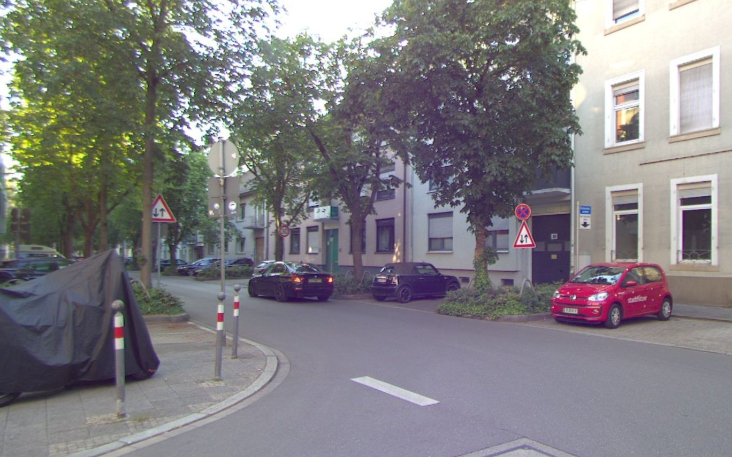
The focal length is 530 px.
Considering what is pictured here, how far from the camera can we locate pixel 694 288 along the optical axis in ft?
49.8

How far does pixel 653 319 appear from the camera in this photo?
12232 mm

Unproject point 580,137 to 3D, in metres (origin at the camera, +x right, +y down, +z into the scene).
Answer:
(8.03, -3.30, 19.11)

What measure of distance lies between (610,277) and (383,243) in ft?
65.3

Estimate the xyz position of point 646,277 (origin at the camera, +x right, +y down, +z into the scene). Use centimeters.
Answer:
(704, 119, 1259)

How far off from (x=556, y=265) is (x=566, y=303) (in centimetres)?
926

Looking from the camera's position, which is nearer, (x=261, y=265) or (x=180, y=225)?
(x=261, y=265)

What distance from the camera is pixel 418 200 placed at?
27.6 m

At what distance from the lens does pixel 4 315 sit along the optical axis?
549 cm

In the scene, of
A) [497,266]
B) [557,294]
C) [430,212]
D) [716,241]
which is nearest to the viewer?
[557,294]

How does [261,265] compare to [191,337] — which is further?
[261,265]

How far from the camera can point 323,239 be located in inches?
1488

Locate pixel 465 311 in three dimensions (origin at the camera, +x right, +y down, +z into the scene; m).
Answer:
(2.75, 2.22, 14.30)

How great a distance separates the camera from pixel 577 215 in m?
15.9

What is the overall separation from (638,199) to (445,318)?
8.93 meters

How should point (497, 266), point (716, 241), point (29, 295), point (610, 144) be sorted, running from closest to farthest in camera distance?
1. point (29, 295)
2. point (716, 241)
3. point (610, 144)
4. point (497, 266)

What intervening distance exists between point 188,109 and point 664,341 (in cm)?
1124

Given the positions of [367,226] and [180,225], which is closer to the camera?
[367,226]

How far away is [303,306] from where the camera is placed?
15.8 m

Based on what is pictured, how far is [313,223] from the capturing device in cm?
3869

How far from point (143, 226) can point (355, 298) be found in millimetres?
7551

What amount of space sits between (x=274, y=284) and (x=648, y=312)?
483 inches

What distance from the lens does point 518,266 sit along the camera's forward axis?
21.6m
